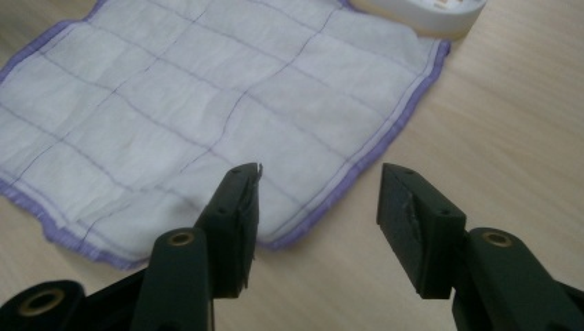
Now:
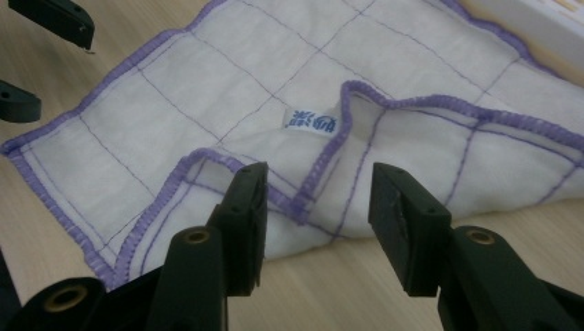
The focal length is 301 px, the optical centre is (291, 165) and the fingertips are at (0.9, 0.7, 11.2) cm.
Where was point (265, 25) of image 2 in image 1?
[148, 9]
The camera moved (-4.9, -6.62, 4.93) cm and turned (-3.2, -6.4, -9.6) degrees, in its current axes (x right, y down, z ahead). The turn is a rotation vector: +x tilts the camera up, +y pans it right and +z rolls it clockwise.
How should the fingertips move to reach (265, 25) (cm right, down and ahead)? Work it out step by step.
Same point in image 1: (148, 9)
Lens distortion: small
Corrected for the turn = (148, 9) rotated by (3.2, 6.4, 9.6) degrees = (212, -25)
Parallax in x = 212 − 265 = -53 px
Pixels from centre = 212 − 291 = -79 px
Depth = (focal length × move right − pixels from centre × move ahead) ÷ parallax = (301 × (-4.9) − (-79) × 4.93) ÷ (-53) = (-1474.9 − (-389.47)) ÷ (-53) = -1085.43 ÷ (-53) = 20.5 cm
Right of the camera = (x − centre x) × depth ÷ focal length = (265 − 291) × 20.5 ÷ 301 = -1.8 cm
Down from the camera = (y − centre y) × depth ÷ focal length = (25 − 165) × 20.5 ÷ 301 = -9.5 cm
From the fingertips = (right, down, depth) − fingertips = (-1.8, -9.5, 20.5) − (0.9, 0.7, 11.2) = (-2.7, -10.2, 9.3) cm
Between the fingers? no
